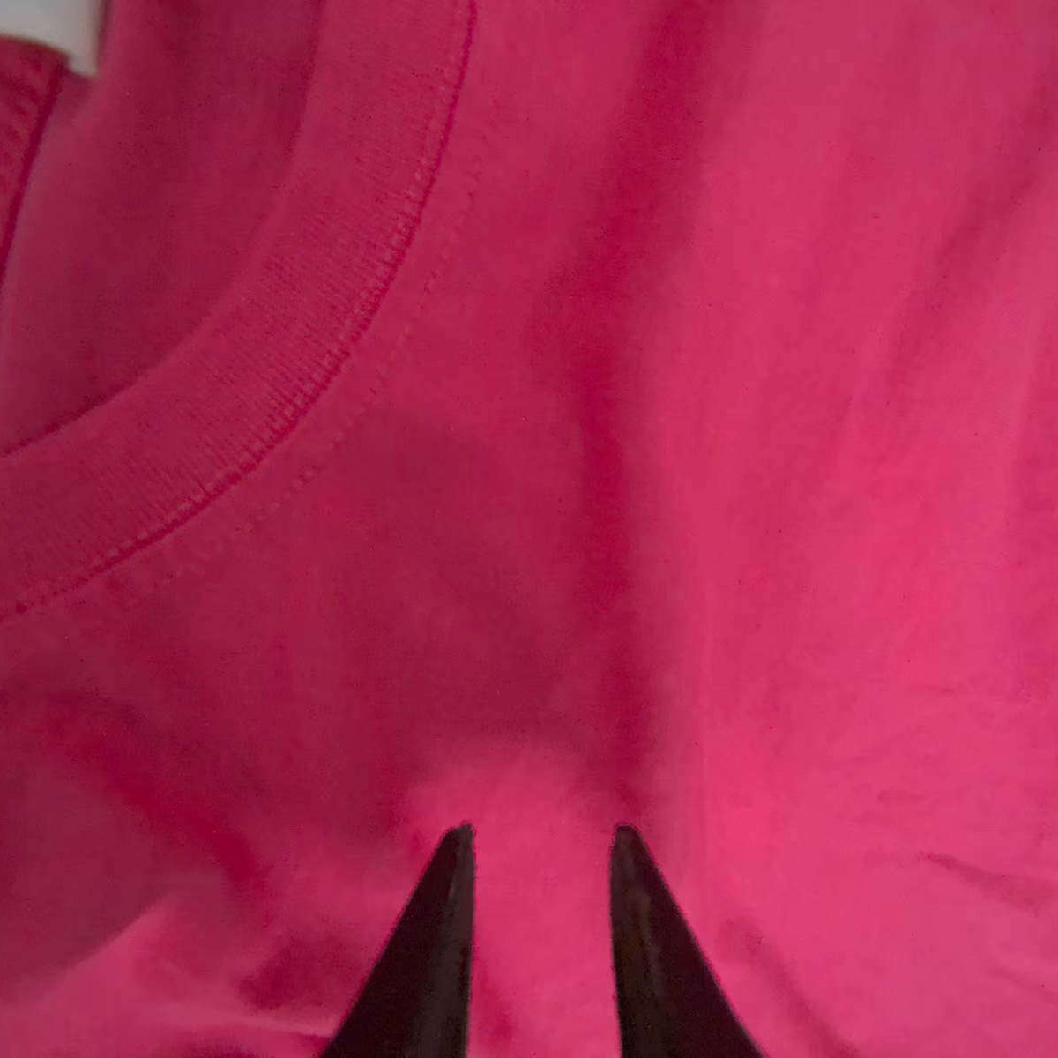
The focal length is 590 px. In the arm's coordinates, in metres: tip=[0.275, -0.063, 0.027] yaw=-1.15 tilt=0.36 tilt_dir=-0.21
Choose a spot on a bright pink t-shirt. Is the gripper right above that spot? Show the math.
Bright pink t-shirt: at (370, 424)
Spot straight below the gripper: (512, 790)
Error right in the picture ≈ -0.023 m
Error up in the picture ≈ 0.066 m
Picture right, in the arm's axes = (cos(yaw), sin(yaw)) = (cos(-1.15), sin(-1.15)) = (0.408, -0.913)
Picture up, in the arm's axes = (-sin(yaw), cos(yaw)) = (0.913, 0.408)
Move = error right * picture right + error up * picture up = -0.023 * (0.408, -0.913) + 0.066 * (0.913, 0.408) = (0.051, 0.048) m
Target = tip + move = (0.275, -0.063) + (0.051, 0.048) = (0.326, -0.015) m
Distance to move = sqrt(0.051^2 + 0.048^2) = 0.070 m
Lined up (within 0.02 m)? 0.070 >= 0.02, so no
